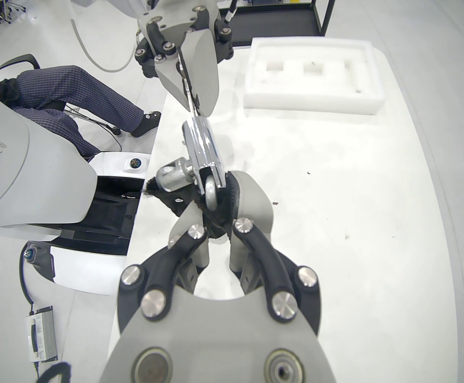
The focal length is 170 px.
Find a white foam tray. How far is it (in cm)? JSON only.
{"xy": [297, 73], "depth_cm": 39.3}
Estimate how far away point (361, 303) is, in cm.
25.8
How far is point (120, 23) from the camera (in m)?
1.942
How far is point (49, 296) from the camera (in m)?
0.928
